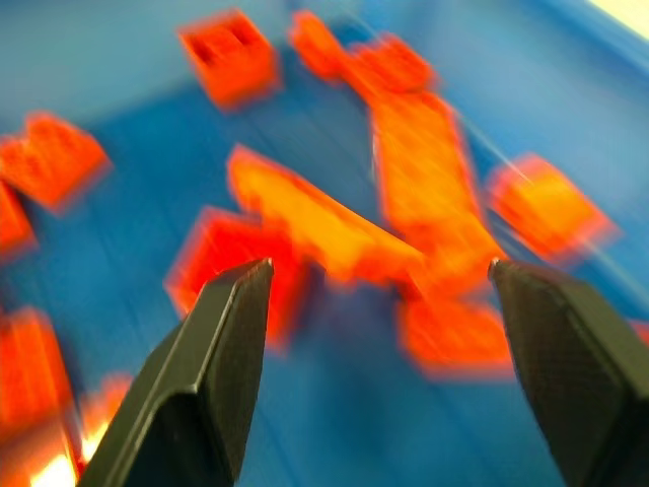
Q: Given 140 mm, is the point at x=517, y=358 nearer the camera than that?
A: yes
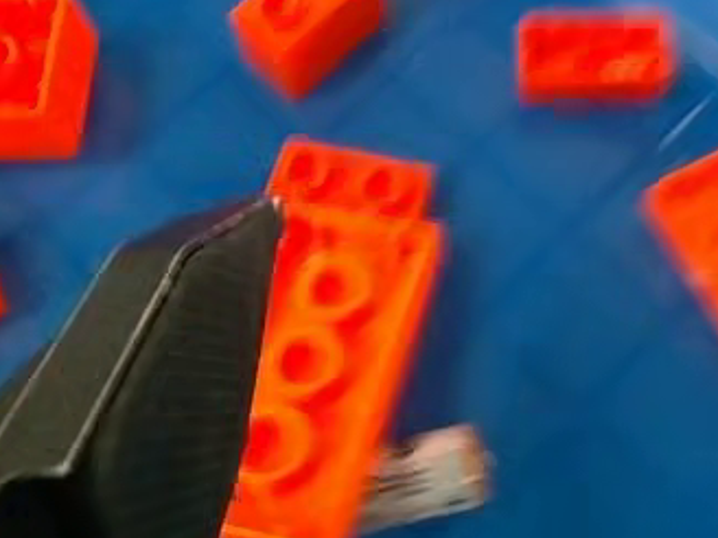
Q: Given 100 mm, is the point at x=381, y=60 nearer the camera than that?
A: no
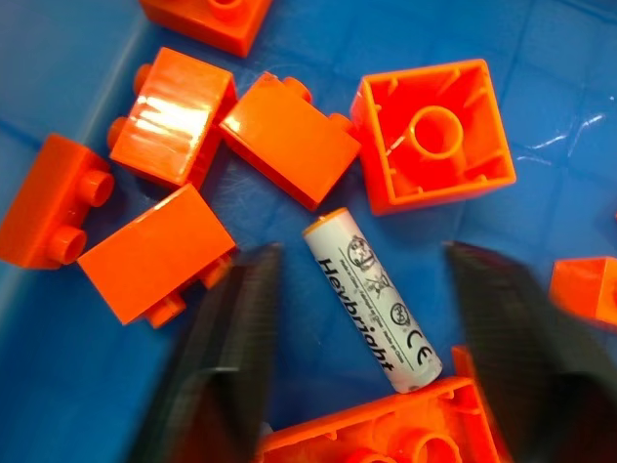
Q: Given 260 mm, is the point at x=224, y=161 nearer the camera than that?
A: yes
